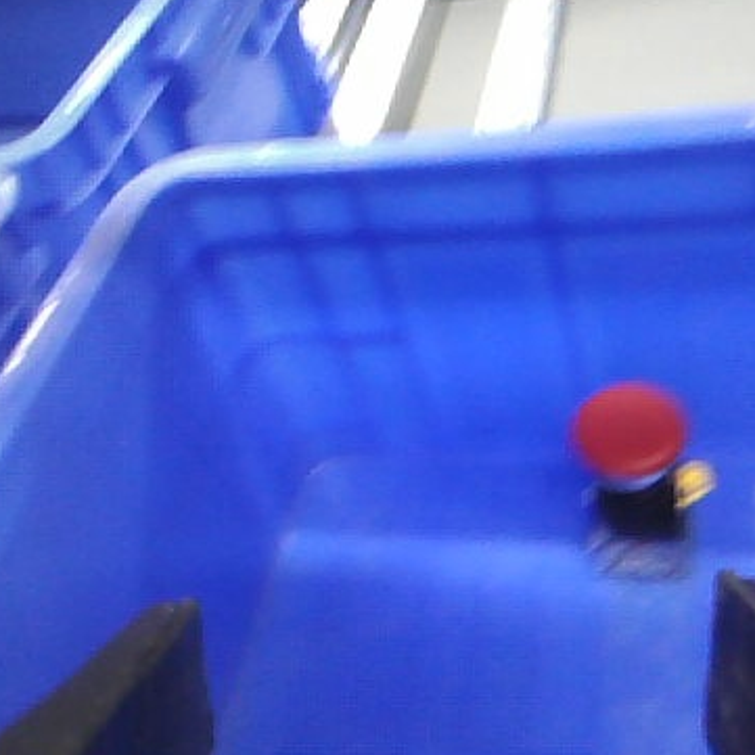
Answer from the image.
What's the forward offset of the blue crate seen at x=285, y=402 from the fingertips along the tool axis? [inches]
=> Around 11.4 in forward.
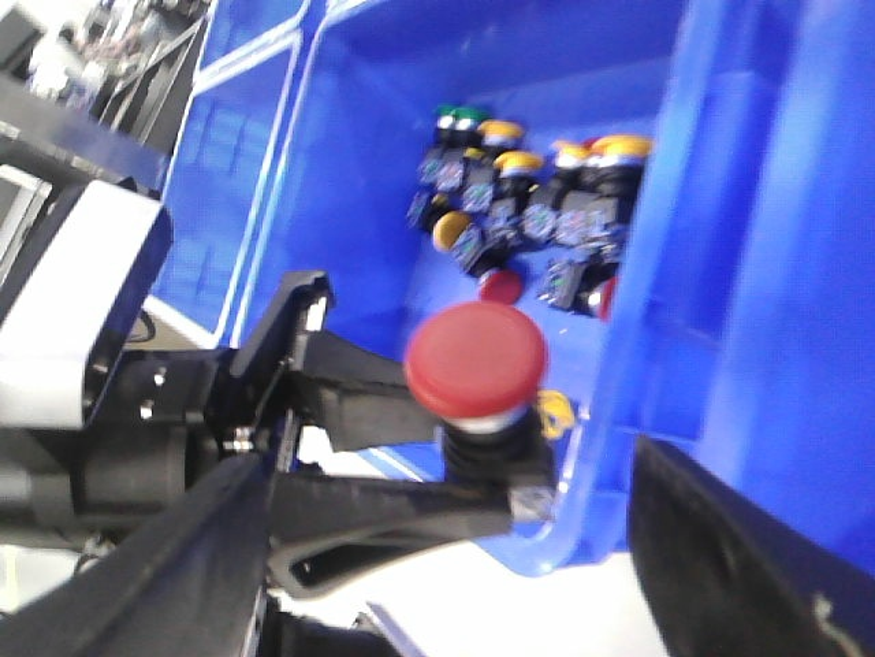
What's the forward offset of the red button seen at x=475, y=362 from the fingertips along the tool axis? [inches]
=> Around 2.1 in forward.
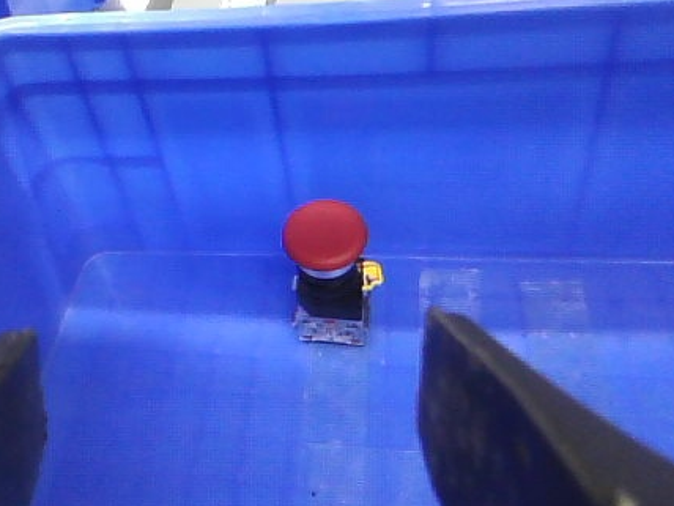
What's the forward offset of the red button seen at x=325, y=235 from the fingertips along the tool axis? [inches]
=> Around 8.1 in forward.
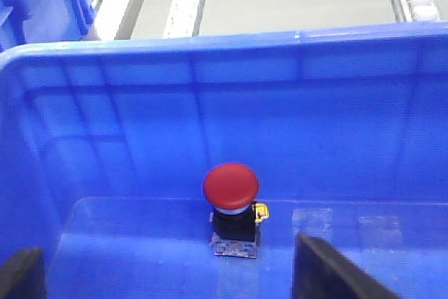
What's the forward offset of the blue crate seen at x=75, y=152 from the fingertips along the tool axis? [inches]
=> Around 11.1 in forward.
